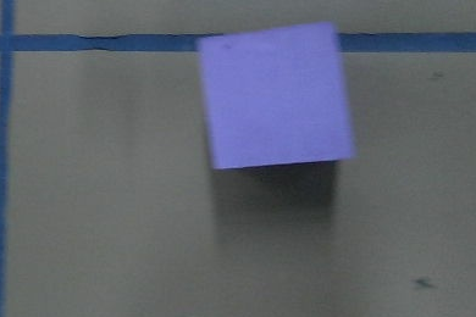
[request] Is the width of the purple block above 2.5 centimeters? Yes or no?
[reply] Yes.
